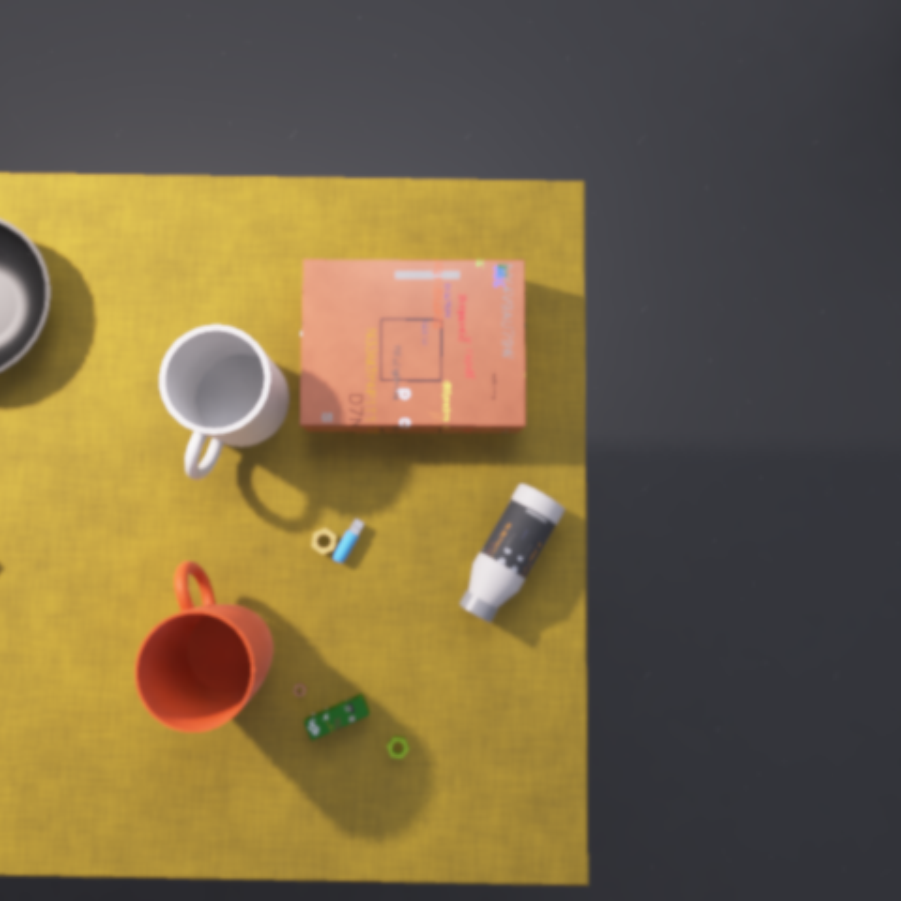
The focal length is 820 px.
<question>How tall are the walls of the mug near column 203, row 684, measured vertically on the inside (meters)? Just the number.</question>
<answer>0.108</answer>
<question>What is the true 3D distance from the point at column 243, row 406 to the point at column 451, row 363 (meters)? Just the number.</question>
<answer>0.188</answer>
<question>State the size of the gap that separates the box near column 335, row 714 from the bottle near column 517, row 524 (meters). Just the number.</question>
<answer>0.112</answer>
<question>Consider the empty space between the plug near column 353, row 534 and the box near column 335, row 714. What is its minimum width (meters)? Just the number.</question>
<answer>0.110</answer>
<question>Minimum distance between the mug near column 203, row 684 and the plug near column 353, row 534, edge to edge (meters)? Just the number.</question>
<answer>0.079</answer>
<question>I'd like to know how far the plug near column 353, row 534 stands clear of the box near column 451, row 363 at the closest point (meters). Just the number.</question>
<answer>0.076</answer>
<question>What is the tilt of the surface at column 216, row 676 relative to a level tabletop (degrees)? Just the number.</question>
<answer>1</answer>
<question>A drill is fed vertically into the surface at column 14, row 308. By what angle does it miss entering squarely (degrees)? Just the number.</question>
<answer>0</answer>
